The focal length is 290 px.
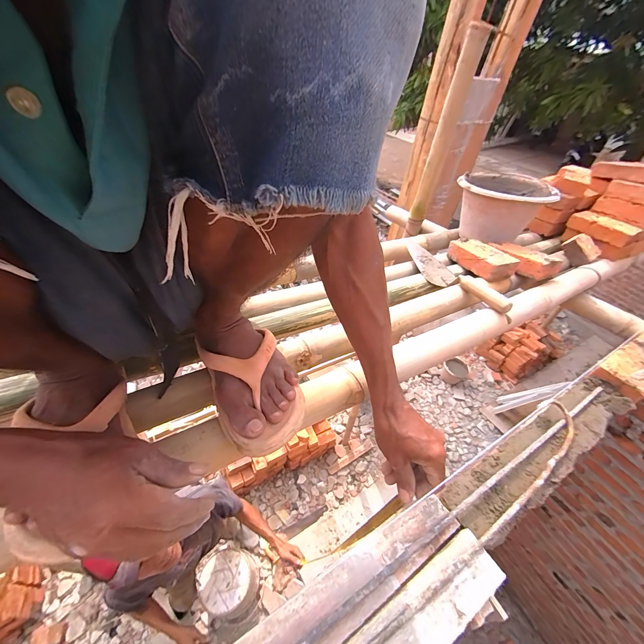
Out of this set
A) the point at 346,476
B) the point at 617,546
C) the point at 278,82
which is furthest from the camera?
the point at 346,476

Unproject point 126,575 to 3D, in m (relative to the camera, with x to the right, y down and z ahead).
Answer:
(-0.479, 0.620, 0.700)

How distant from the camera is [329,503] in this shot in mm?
2070

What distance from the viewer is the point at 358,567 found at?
1.109ft

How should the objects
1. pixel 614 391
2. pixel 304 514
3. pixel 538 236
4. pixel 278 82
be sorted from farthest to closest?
pixel 304 514, pixel 538 236, pixel 614 391, pixel 278 82

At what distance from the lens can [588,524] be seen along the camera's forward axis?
1.238m

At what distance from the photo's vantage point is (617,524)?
44.95 inches

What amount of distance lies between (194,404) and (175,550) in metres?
0.724

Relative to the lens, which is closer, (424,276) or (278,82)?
(278,82)

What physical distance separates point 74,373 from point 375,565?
1.325 ft

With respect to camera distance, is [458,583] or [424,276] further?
[424,276]

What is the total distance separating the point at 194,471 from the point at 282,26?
1.028 ft

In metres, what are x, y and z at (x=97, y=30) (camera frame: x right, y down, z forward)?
(-0.087, -0.113, 0.111)

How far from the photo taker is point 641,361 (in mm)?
588

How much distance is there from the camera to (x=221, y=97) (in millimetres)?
113

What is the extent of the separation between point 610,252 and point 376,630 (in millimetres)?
1072

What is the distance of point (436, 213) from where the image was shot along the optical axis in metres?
1.543

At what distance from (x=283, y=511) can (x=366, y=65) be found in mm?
2397

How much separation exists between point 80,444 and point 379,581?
1.089 feet

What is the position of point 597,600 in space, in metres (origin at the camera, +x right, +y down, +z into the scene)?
(1.259, 1.273, 1.305)

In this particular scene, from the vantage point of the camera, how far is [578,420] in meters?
0.514

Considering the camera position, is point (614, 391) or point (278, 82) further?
point (614, 391)

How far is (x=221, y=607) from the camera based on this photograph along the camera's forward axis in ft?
4.607
